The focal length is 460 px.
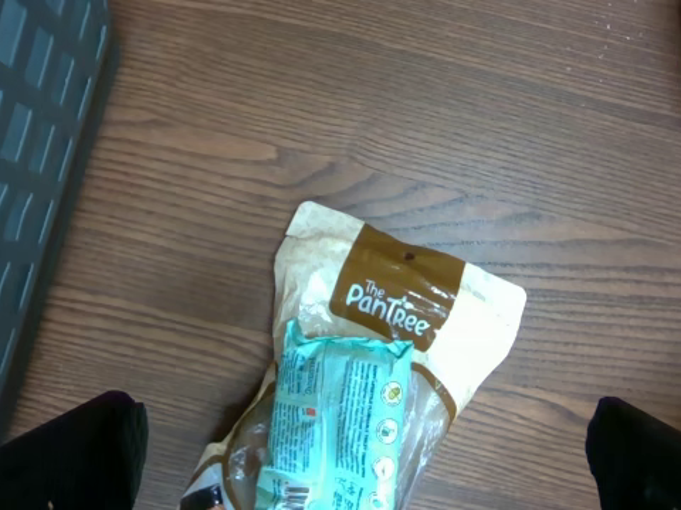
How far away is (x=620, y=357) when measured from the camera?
1.008 feet

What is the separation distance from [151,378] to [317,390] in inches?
4.81

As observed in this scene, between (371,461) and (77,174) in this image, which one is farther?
(77,174)

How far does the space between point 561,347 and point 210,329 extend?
235mm

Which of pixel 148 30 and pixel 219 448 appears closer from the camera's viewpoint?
pixel 219 448

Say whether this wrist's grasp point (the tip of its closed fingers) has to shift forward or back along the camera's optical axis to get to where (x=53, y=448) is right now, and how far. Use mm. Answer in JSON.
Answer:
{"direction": "back", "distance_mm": 22}

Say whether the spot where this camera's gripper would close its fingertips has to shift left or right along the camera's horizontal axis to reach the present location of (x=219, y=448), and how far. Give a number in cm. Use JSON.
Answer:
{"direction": "left", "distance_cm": 7.5}

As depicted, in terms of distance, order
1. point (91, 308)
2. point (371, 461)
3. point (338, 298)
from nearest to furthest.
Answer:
point (371, 461) → point (338, 298) → point (91, 308)

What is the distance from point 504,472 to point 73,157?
33.5 cm

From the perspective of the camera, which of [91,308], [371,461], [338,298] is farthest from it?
[91,308]

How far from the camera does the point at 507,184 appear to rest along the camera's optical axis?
31.4 centimetres

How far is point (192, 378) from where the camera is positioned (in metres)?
0.300

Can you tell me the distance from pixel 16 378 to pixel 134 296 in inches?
3.32

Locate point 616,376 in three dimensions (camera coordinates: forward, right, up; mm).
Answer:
(306, 190, -83)

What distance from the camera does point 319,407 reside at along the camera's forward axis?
244 mm

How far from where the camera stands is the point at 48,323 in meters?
0.300

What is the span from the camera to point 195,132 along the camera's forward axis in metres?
0.311

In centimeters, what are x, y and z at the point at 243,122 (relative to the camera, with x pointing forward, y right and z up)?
(31.2, -6.5, 8.9)

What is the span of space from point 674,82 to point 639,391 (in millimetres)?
223

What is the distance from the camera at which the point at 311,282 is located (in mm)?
275

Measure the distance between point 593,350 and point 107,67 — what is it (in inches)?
14.57

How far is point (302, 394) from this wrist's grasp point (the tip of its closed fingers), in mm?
158

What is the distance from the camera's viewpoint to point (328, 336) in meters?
0.269

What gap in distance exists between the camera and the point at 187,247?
12.02 inches

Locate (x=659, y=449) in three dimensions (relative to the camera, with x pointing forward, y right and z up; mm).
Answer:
(72, 52, -32)

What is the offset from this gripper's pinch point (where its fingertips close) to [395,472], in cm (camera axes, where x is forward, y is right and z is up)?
(14.3, 2.6, -8.0)

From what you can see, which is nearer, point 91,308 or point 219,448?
point 219,448
